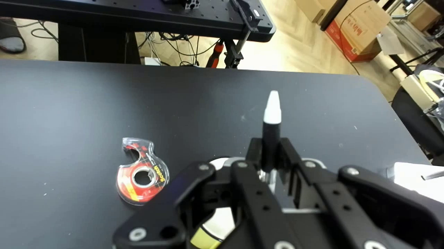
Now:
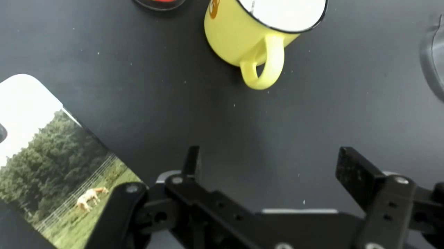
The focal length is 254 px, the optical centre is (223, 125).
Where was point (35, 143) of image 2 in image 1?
out of view
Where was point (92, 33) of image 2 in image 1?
[83, 236]
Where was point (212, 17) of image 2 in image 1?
hidden
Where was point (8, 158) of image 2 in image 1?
out of view
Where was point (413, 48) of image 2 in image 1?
hidden
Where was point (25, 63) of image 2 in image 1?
out of view
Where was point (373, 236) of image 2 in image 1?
on the gripper
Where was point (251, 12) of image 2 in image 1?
[208, 231]
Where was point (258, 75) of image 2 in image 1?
out of view
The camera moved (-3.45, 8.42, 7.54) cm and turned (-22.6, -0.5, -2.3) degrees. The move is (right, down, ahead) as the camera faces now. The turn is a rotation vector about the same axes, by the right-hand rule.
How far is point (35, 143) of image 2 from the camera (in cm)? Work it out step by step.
Match in image 1: out of view, so can't triangulate
Depth by eye ≈ 19.4 cm
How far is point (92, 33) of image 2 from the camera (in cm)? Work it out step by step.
Match in image 1: (83, 236)
Lens distortion: small
With the camera's turn undone = (83, 236) rotated by (22.6, 0.5, 2.3) degrees = (95, 124)
Shift in y = 124 - 33 = 91 px
Pixels from centre = 124 - 125 = -1 px
Depth = (focal length · move down - pixels from centre · move ahead) / shift = (254 · 8.42 - (-1) · 7.54) / 91 = (2138.68 - (-7.54)) / 91 = 2146.22 / 91 = 23.6 cm
